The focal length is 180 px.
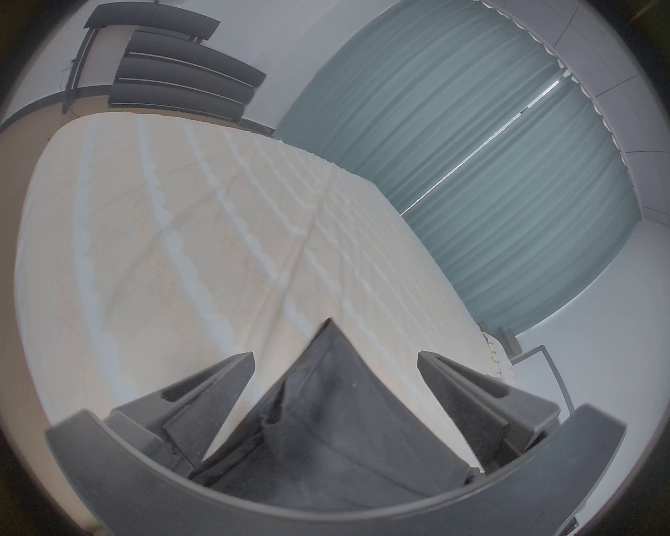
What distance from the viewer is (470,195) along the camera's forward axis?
1.15 metres

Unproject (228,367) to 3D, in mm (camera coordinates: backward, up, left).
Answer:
(-70, -46, 49)

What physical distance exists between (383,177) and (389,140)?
32.0 centimetres

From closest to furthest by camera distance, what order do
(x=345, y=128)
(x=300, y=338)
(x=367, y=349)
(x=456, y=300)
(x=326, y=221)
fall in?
(x=300, y=338), (x=367, y=349), (x=326, y=221), (x=456, y=300), (x=345, y=128)

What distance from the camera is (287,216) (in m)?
0.26

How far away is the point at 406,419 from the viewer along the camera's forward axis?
164mm

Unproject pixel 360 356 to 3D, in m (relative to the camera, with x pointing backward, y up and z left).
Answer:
(-0.200, -0.104, -0.031)

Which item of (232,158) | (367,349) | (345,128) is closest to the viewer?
(367,349)

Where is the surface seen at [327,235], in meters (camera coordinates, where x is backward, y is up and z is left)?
(-0.304, 0.055, 0.011)

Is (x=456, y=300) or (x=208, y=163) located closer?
(x=208, y=163)

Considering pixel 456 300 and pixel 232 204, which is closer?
pixel 232 204

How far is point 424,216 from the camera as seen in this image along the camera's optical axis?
1369 millimetres

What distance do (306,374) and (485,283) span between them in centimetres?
177.6

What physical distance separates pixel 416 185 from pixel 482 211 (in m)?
0.57

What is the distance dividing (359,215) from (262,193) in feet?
1.00

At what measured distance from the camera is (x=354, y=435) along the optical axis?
0.392 ft

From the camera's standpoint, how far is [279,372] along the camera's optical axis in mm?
129

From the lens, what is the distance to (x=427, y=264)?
0.85 metres

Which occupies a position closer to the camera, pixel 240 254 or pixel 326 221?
pixel 240 254

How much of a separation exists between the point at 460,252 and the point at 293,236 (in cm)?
155.5

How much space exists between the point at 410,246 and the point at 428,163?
946mm

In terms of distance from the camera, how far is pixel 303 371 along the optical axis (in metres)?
0.13

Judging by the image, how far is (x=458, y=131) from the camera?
1.01 meters
